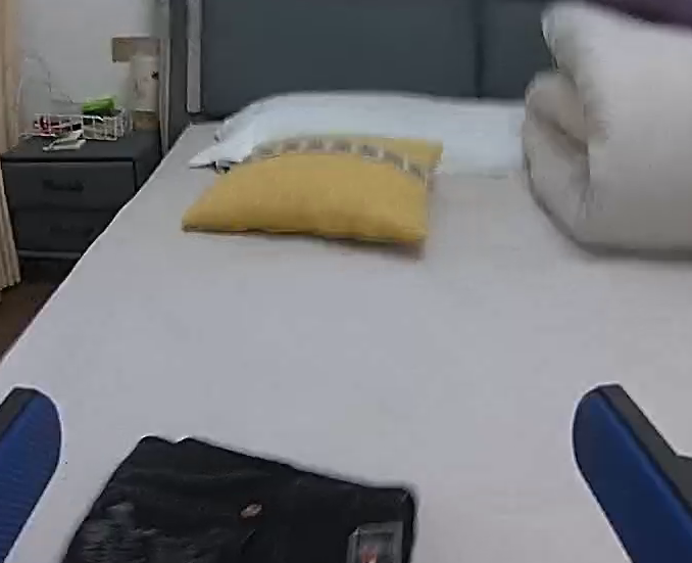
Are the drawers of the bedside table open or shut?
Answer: They are shut.
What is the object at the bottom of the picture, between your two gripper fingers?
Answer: It is a folded dark piece of clothing, which looks like a pair of black jeans or shorts.
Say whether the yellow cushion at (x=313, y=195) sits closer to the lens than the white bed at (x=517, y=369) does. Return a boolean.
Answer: false
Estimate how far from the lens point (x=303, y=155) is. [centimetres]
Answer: 117.6
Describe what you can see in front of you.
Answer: I see a bed with a white sheet, holding a yellow cushion, a white pillow, rolled-up pale bedding and a dark folded garment, with a dark nightstand beside it.
